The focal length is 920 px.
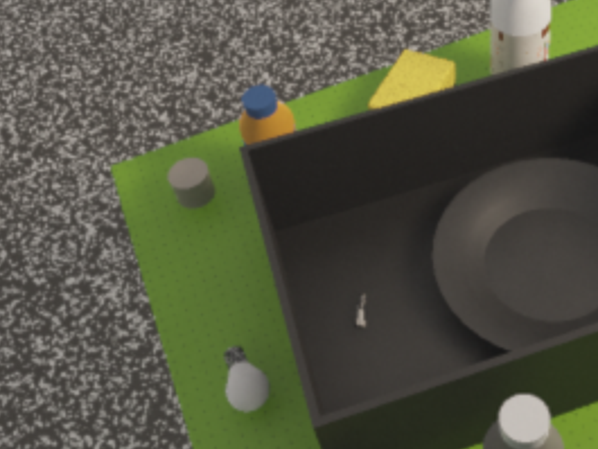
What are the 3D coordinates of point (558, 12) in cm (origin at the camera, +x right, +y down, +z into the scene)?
(28.6, -23.5, 97.8)

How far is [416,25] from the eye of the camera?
6.441 ft

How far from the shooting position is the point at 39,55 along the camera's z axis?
2.100 meters

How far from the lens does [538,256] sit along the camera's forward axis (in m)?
0.791

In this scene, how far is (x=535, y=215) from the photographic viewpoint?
81.6cm

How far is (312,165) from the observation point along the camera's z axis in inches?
31.64

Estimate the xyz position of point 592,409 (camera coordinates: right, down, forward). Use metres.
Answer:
(0.230, 0.147, 0.709)

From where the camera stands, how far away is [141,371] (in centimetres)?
158.0

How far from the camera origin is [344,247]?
83.9 centimetres

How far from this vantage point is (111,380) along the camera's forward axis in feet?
5.185
